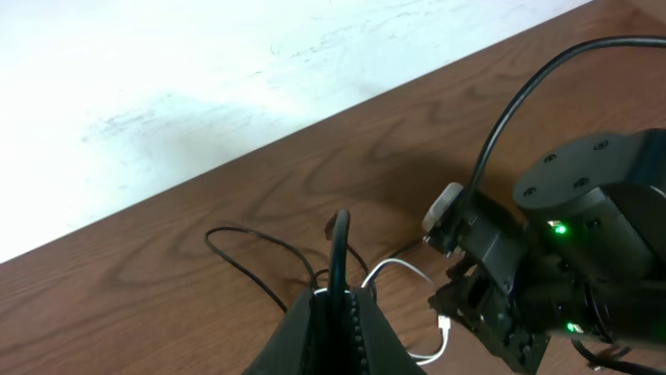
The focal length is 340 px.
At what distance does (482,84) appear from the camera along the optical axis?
0.599 meters

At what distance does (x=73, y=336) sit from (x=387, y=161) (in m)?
0.472

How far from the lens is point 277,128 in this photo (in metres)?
0.526

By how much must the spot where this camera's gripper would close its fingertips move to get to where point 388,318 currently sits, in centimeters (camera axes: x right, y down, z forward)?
(6.6, 12.5, 31.6)

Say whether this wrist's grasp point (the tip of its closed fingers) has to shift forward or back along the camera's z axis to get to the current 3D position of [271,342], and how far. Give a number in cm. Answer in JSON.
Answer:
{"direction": "back", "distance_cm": 3.2}

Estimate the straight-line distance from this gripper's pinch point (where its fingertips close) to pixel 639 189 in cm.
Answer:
13.7

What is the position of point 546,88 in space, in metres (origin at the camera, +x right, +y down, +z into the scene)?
(0.374, -0.177, 0.593)

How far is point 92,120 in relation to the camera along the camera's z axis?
0.366 metres

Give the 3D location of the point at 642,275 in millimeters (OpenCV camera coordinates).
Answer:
(141, 40, 153)

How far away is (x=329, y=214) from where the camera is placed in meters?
0.482

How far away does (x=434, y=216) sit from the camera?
25.5cm

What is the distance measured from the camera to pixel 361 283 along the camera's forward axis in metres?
0.433

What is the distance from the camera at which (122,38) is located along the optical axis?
0.319 m

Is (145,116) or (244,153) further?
(244,153)

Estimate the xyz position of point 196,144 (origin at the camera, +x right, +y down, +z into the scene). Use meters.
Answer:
(-0.193, -0.061, 0.468)

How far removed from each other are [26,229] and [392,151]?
0.513 meters

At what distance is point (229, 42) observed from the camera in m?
0.377

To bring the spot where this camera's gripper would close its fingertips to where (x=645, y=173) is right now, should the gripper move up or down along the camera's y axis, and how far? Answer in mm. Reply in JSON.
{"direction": "up", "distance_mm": 40}

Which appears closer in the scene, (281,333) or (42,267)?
(281,333)

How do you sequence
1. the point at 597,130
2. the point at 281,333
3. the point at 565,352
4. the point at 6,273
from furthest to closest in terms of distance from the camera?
the point at 597,130 → the point at 6,273 → the point at 565,352 → the point at 281,333

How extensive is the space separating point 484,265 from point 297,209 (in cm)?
29.5

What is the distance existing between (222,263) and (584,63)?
2.358 ft

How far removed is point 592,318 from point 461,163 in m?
0.350

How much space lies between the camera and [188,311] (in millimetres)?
420

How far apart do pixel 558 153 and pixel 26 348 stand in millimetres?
582

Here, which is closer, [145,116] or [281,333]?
[281,333]

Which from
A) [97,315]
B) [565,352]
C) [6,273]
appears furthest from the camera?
[6,273]
